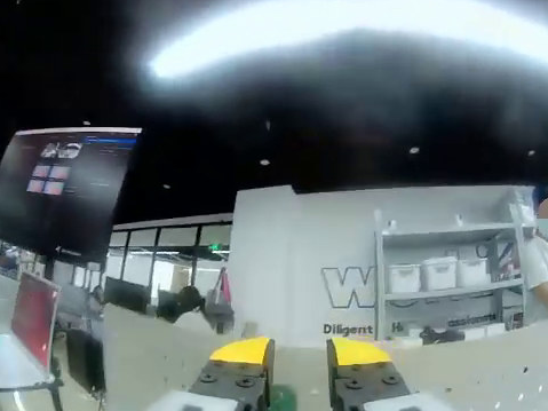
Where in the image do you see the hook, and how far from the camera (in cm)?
[282,406], 14.1 cm

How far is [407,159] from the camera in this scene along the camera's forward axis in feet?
7.818

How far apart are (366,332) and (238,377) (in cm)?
257.7

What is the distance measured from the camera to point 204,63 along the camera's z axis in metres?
1.760

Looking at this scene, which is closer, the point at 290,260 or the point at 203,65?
the point at 203,65

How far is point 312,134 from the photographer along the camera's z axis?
7.737ft

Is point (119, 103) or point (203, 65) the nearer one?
point (203, 65)

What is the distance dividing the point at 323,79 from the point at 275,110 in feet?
1.825

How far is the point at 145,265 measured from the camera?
4.287 m

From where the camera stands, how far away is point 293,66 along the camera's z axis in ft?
5.721

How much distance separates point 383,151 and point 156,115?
248.1cm

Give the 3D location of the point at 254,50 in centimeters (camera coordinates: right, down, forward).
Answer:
(-18.3, -123.6, 164.6)

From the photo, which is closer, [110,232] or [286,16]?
[110,232]

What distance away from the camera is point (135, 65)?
1.693 meters

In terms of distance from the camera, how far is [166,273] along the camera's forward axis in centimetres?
403.2

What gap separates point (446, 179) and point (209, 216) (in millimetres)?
3664

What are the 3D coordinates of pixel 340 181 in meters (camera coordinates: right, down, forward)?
(0.811, -0.303, 2.893)

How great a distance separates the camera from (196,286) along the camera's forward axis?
12.121 ft
